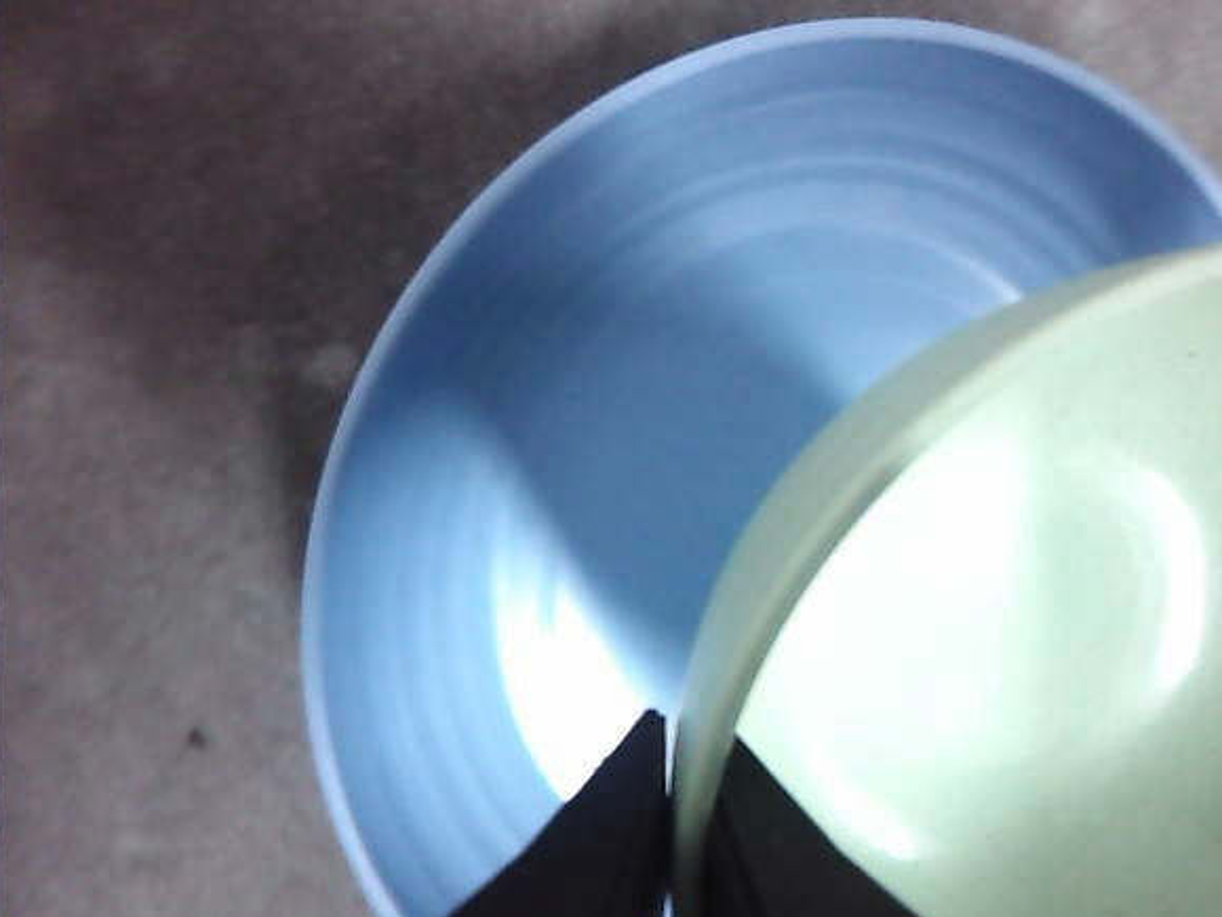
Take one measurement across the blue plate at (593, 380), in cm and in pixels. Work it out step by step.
Real size ≈ 16.3 cm
Opposite edges: (307, 686), (1048, 55)
Size in the image = √((1048 − 307)² + (686 − 55)²) = 973 px
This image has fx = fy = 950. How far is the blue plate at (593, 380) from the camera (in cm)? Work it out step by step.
Distance = focal length × real size ÷ size in the image = 950 × 16.3 ÷ 973 = 15.9 cm
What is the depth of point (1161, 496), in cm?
15.7
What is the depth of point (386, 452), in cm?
15.4
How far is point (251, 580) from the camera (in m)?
0.170
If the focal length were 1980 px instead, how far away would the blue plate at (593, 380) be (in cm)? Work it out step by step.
Distance = focal length × real size ÷ size in the image = 1980 × 16.3 ÷ 973 = 33.2 cm
